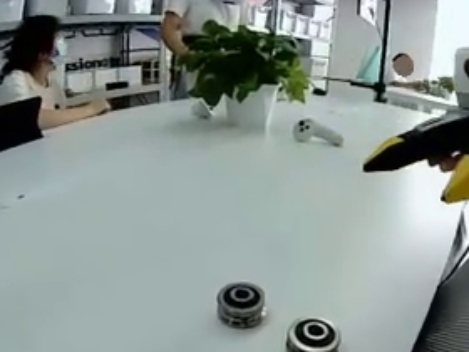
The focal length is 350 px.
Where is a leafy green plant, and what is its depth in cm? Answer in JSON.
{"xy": [237, 61], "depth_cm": 83.1}
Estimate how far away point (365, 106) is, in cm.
163.4
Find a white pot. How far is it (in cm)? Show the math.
Position in the image: (252, 114)
Endpoints: (226, 108), (272, 108)
Apparent size = 272 - 226 = 46 px
True size ≈ 12.7 cm
Distance = focal length · true size / apparent size = 350 · 12.7 / 46 = 96.6 cm
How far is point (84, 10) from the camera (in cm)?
162.9
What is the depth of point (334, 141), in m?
0.859
